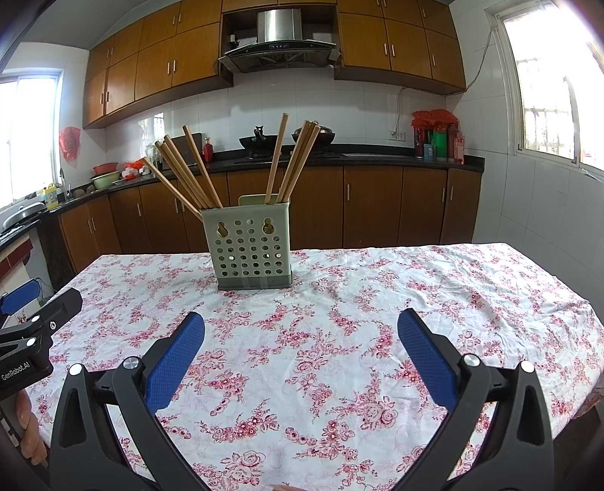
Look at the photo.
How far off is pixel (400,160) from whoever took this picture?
4.6 feet

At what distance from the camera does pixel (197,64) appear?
4.1 feet

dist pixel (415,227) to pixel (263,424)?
5.5 feet

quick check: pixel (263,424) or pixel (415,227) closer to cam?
pixel (263,424)

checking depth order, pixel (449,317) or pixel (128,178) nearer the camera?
pixel (449,317)

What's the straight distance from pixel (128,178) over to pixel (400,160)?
7.6 feet

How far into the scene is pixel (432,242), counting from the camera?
5.3 feet

